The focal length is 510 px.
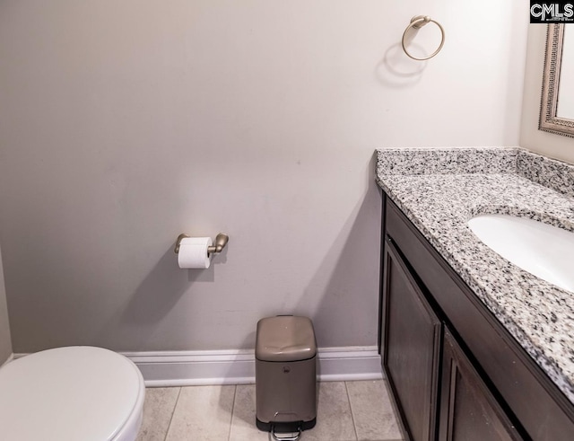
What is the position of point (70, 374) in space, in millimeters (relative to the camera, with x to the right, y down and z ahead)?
(-549, 391, 1304)

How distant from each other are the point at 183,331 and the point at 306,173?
2.51 feet

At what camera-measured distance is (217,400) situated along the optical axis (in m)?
1.91

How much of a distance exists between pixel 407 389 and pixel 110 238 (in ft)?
3.73

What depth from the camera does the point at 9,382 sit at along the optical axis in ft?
4.19

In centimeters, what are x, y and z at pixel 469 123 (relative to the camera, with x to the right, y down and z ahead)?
(62, -33, 176)

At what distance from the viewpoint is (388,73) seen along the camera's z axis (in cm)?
171

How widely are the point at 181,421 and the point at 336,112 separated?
1198 mm

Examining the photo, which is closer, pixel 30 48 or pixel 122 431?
pixel 122 431

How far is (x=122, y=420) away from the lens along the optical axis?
3.79 feet

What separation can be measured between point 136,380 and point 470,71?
140 cm

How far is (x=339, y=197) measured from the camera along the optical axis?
1.83 metres

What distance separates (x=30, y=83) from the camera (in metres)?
1.70

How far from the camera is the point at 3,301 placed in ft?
6.22

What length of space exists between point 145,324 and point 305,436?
2.36 feet

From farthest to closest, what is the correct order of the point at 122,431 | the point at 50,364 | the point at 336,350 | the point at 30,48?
the point at 336,350 > the point at 30,48 > the point at 50,364 > the point at 122,431

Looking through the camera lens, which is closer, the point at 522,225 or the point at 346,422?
the point at 522,225

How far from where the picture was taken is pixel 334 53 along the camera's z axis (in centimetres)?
169

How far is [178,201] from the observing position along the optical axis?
1.82 meters

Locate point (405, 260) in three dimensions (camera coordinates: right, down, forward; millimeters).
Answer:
(338, 115, 1462)

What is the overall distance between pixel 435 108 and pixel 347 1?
0.46 meters

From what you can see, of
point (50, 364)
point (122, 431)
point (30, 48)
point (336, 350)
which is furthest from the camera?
point (336, 350)

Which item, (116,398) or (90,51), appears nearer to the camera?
(116,398)
